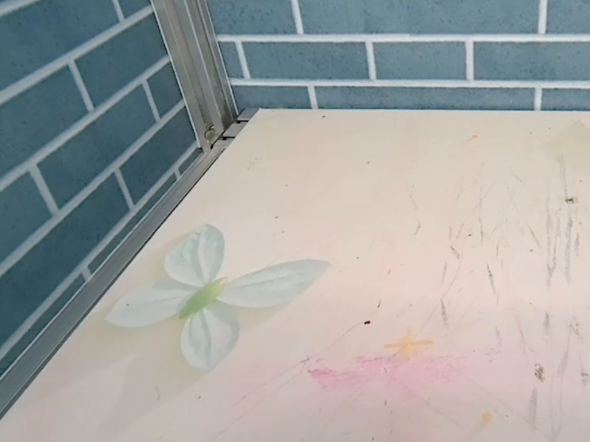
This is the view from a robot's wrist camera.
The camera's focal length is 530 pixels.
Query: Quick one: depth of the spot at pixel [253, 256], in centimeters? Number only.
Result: 34.7
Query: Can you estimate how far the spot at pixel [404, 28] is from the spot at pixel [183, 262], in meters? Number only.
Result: 0.252
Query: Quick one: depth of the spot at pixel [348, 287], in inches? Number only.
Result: 12.1
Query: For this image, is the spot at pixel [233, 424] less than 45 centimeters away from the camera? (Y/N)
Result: Y
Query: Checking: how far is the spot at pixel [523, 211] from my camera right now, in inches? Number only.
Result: 12.5
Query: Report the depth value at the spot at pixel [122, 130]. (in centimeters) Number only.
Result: 46.8
